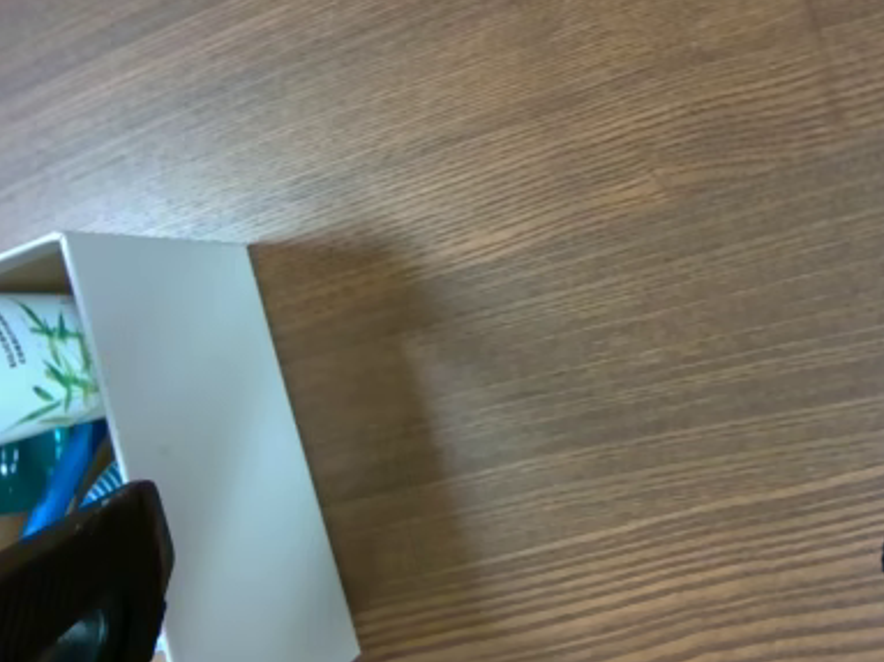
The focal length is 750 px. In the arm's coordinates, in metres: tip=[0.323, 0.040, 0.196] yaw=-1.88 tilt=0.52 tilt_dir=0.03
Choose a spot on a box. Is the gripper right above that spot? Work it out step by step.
Box: pixel (167, 296)
Spot straight below the gripper: (644, 363)
Error right in the image ≈ -0.170 m
Error up in the image ≈ 0.024 m
Image right, in the arm's axes = (cos(yaw), sin(yaw)) = (cos(-1.88), sin(-1.88)) = (-0.304, -0.953)
Image up, in the arm's axes = (-sin(yaw), cos(yaw)) = (0.953, -0.304)
Move = error right · image right + error up · image up = -0.170 · (-0.304, -0.953) + 0.024 · (0.953, -0.304) = (0.075, 0.155) m
Goal = tip + move = (0.323, 0.040) + (0.075, 0.155) = (0.398, 0.195) m
Length of the move = √(0.075² + 0.155²) = 0.172 m
Lined up (within 0.02 m)? 0.172 ≥ 0.02, so no
